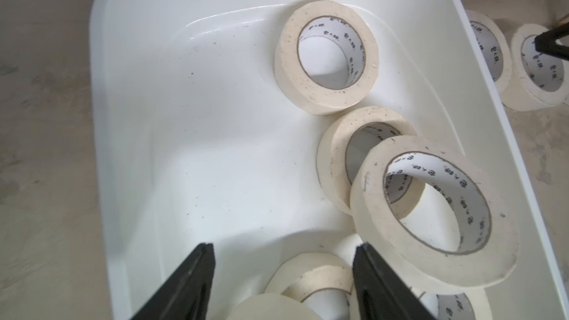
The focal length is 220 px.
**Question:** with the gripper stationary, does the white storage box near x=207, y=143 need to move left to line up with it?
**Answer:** no

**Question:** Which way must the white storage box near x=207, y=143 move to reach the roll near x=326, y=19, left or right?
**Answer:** right

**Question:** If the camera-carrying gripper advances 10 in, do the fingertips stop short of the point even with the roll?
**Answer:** no

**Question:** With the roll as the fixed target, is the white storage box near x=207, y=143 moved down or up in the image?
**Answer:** up

